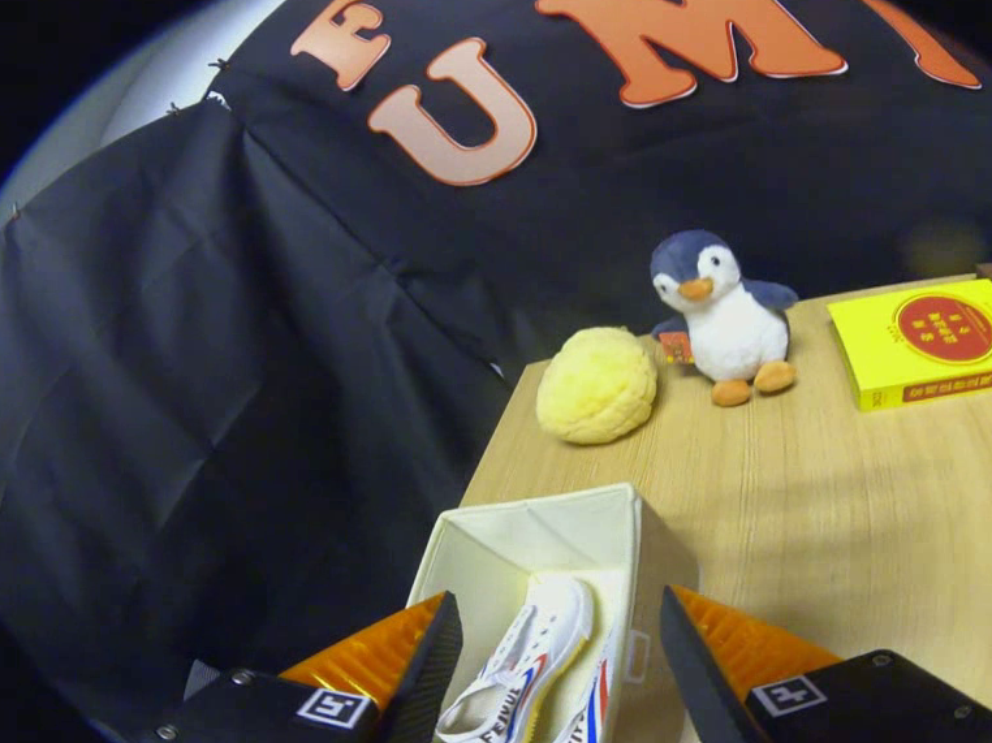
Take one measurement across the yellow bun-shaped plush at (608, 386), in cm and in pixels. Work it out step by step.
Real span ≈ 16.7 cm
Edges: (537, 386), (658, 386)
Apparent span = 658 − 537 = 121 px
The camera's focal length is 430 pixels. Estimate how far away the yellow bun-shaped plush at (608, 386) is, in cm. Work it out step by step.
Distance from the camera = focal length × real span / apparent span = 430 × 16.7 / 121 = 59.3 cm
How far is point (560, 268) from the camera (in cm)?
87.9
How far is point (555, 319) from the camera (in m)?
1.028
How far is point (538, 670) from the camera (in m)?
0.347
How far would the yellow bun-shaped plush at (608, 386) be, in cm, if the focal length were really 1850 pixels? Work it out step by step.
Distance from the camera = focal length × real span / apparent span = 1850 × 16.7 / 121 = 255.3 cm
